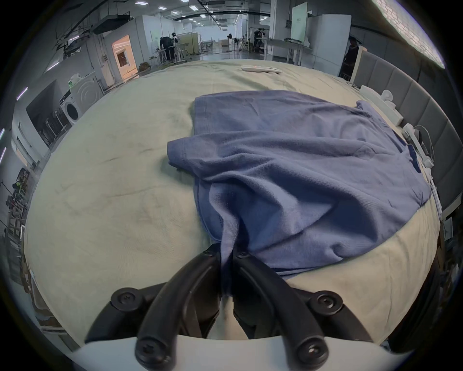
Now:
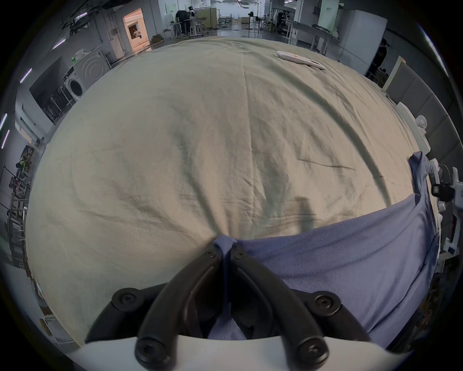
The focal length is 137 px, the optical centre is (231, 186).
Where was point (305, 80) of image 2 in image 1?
[262, 80]
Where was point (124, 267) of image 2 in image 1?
[127, 183]
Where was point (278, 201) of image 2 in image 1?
[234, 129]
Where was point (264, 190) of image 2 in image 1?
[225, 126]
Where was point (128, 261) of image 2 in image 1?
[131, 178]
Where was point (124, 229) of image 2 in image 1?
[133, 160]
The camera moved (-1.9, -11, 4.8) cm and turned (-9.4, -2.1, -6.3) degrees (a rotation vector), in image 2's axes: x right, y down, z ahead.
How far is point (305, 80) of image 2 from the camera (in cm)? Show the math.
Same point in image 1: (262, 80)
Lens distortion: too large to triangulate
Estimated depth: about 19.0 cm
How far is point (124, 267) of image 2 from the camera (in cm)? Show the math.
Same point in image 1: (127, 183)
Lens distortion: too large to triangulate
Estimated depth: about 8.3 cm
